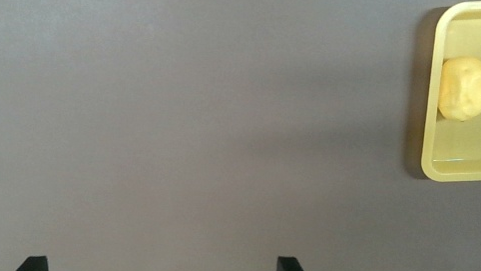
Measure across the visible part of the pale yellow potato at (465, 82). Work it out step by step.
Physical size ≈ 9.0 cm
Edge pixels: (461, 120), (468, 57)
Apparent size = √((468 − 461)² + (120 − 57)²) = 63 px
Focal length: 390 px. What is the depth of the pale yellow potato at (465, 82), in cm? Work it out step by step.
Distance from the camera = focal length × physical size ÷ apparent size = 390 × 9.0 ÷ 63 = 55.7 cm
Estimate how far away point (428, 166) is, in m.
0.58
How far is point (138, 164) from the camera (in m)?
0.63
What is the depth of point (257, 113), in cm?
59.6
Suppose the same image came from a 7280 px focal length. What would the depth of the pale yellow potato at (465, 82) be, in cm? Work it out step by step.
Distance from the camera = focal length × physical size ÷ apparent size = 7280 × 9.0 ÷ 63 = 1040.0 cm
